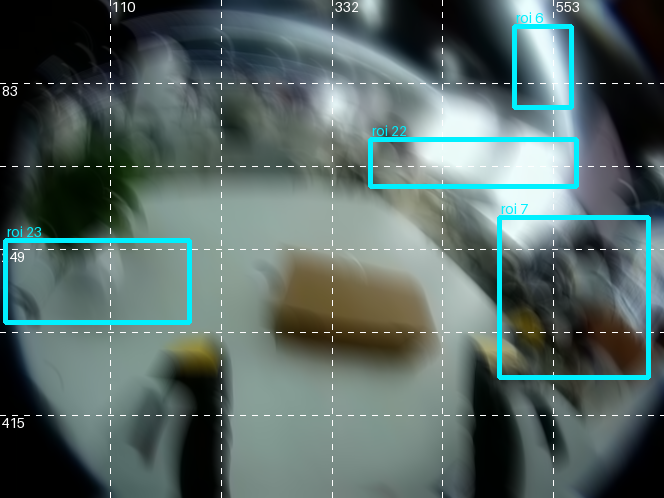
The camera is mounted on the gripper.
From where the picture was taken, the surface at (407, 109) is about 15 ft away.
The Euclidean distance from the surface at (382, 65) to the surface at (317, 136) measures 10 ft.
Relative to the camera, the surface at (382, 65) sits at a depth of 11 ft.
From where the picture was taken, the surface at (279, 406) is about 1 ft away.
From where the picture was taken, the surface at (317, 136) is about 8 ft away.
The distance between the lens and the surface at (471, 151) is 13 ft.
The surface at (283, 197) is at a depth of 3 ft.
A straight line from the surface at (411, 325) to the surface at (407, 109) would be 20 ft long.
